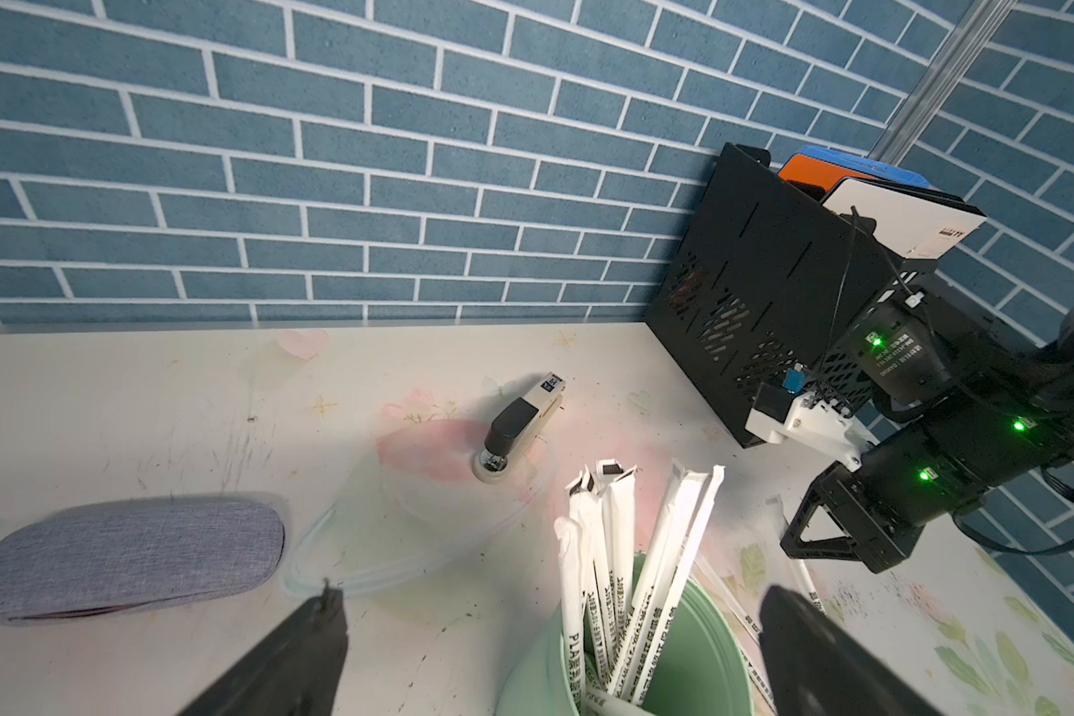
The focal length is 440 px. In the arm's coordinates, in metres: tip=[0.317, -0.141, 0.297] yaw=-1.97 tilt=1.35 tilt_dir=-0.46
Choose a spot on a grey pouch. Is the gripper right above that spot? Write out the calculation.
Grey pouch: pixel (124, 558)
Where the gripper would land: below the image
Offset right in the image ≈ -0.218 m
Offset up in the image ≈ 0.101 m
Image right, in the arm's axes = (cos(yaw), sin(yaw)) = (cos(-1.97), sin(-1.97)) = (-0.389, -0.921)
Image up, in the arm's axes = (-sin(yaw), cos(yaw)) = (0.921, -0.389)
Move = offset right * image right + offset up * image up = -0.218 * (-0.389, -0.921) + 0.101 * (0.921, -0.389) = (0.178, 0.161) m
Target = tip + move = (0.317, -0.141) + (0.178, 0.161) = (0.495, 0.020) m
Length of the move = sqrt(0.178^2 + 0.161^2) = 0.240 m
Lined up (within 0.02 m)? 0.240 >= 0.02, so no
